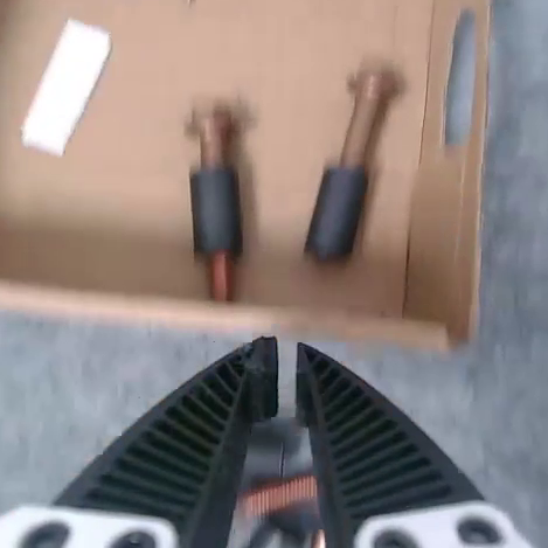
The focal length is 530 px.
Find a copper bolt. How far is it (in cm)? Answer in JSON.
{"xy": [374, 85], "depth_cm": 19.8}
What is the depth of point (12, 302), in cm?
13.6
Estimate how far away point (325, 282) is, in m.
0.204
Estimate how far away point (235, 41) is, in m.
0.214
